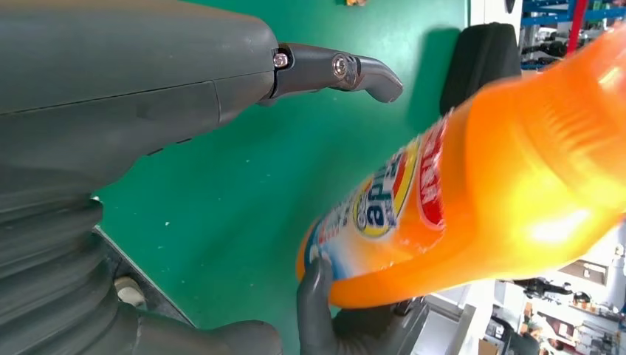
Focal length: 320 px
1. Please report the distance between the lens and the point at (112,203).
202 millimetres
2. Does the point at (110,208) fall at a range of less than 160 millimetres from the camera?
no
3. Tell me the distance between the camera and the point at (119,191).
205 millimetres
